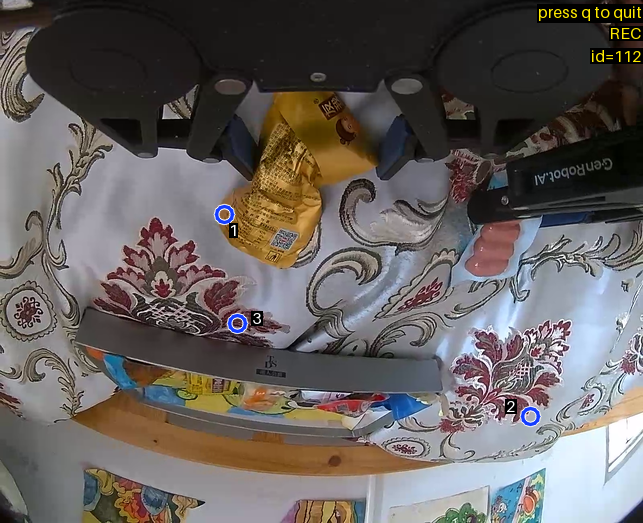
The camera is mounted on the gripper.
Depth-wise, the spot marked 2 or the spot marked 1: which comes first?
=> The spot marked 1
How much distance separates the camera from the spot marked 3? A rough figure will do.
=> 22 cm
